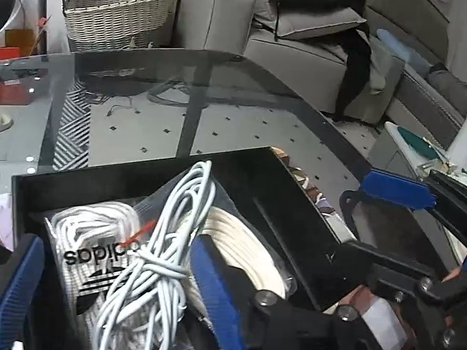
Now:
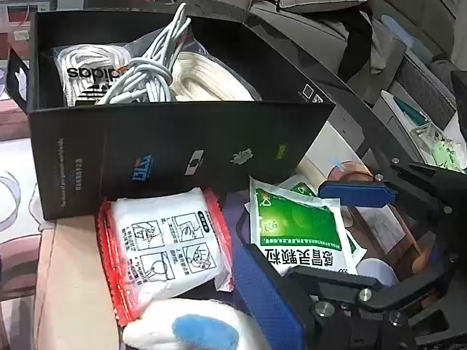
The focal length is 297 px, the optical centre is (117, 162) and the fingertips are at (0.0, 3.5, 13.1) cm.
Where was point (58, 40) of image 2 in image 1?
[49, 197]
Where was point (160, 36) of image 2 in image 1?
[174, 204]
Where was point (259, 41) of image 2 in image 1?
[285, 176]
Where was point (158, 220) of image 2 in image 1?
out of view
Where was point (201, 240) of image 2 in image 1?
out of view
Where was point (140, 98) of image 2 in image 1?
[149, 306]
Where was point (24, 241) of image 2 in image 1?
out of view
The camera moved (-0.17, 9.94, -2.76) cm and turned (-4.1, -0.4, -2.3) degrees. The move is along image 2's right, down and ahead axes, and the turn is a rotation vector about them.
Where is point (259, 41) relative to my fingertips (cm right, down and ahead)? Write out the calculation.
In image 1: (285, 176)
Lens distortion: too large to triangulate
Depth ≈ 20.2 cm
Right of the camera ≈ 11.2 cm
Down from the camera ≈ -9.6 cm
Offset = (right, down, depth) - fingertips = (11.2, -9.6, 20.2) - (0.0, 3.5, 13.1) = (11.2, -13.1, 7.1) cm
Between the fingers? no
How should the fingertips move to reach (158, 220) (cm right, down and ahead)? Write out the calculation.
In image 1: out of view, so can't triangulate
Depth ≈ 13.9 cm
Right of the camera = (x - centre x) * depth / focal length = (158 - 117) * 13.9 / 297 = 1.9 cm
Down from the camera = (y - centre y) * depth / focal length = (220 - 162) * 13.9 / 297 = 2.7 cm
Offset = (right, down, depth) - fingertips = (1.9, 2.7, 13.9) - (0.0, 3.5, 13.1) = (1.9, -0.8, 0.8) cm
Between the fingers? maybe
